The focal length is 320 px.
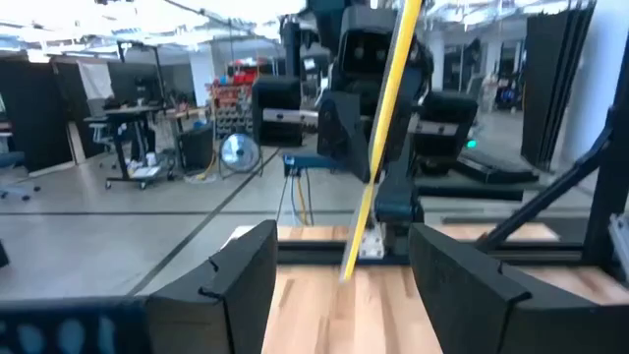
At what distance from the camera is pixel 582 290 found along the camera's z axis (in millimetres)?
531

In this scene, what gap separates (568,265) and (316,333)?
1.612ft

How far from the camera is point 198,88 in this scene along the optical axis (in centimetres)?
480.2

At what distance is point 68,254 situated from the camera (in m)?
2.498

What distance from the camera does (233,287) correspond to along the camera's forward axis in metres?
0.064

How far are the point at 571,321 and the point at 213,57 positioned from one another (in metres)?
5.243

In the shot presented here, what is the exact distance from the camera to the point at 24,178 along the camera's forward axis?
4.446m

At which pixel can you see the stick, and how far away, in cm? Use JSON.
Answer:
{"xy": [378, 138], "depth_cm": 20.6}

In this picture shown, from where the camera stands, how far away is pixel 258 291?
0.082 meters

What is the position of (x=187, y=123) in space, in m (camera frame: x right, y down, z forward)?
(-1.733, -0.753, 4.233)

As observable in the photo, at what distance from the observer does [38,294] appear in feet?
6.646

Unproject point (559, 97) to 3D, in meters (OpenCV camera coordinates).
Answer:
(2.548, -0.861, 3.306)

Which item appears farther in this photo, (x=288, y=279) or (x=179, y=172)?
(x=179, y=172)

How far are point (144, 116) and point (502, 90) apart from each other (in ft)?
15.800

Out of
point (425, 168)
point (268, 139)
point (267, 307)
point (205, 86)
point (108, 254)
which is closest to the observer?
point (267, 307)

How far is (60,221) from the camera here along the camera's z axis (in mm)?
3083

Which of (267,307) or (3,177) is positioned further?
(3,177)

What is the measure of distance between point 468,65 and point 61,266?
5043 mm
